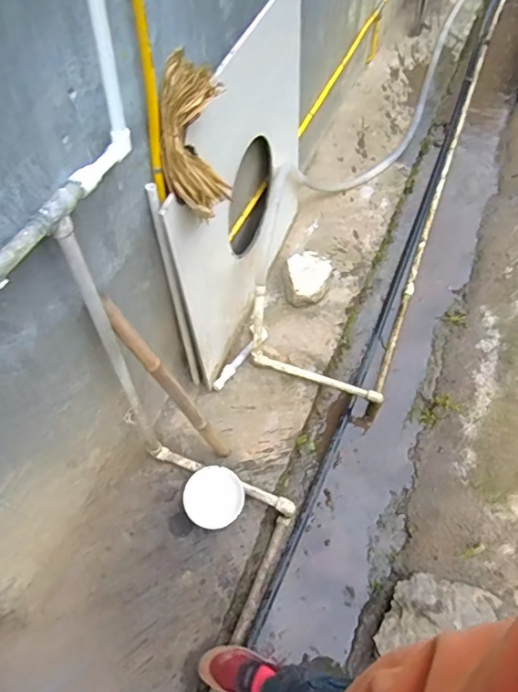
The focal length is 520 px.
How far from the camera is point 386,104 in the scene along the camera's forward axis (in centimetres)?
261.0

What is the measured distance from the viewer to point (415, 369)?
70.43 inches

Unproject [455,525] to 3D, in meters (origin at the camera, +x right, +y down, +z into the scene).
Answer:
(0.540, 0.492, 1.422)

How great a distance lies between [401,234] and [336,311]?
555 millimetres

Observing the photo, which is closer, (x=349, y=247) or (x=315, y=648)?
(x=315, y=648)

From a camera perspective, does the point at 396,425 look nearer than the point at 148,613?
No

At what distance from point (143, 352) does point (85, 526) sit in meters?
0.58

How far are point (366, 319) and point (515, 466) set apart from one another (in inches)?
26.86

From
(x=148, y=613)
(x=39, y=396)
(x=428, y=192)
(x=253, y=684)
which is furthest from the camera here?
(x=428, y=192)

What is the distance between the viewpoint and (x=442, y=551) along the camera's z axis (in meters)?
1.39

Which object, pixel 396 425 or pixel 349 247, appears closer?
pixel 396 425

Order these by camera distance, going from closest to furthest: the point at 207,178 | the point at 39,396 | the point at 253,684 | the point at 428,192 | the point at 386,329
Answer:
the point at 39,396 < the point at 207,178 < the point at 253,684 < the point at 386,329 < the point at 428,192

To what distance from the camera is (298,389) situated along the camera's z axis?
1646 millimetres

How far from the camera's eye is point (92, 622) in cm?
127.1

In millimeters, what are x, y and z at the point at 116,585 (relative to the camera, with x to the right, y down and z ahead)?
(-361, 606, 1310)

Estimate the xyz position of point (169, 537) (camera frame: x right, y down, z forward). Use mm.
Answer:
(-243, 516, 1398)

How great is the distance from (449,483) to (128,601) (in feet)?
3.09

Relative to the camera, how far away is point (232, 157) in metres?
1.68

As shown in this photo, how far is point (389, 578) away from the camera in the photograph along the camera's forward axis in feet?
4.60

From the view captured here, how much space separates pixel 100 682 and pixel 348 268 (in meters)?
1.49

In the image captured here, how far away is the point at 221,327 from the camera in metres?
1.55

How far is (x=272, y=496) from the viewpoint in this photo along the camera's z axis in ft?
4.64

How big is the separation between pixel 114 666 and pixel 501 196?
2.29 metres
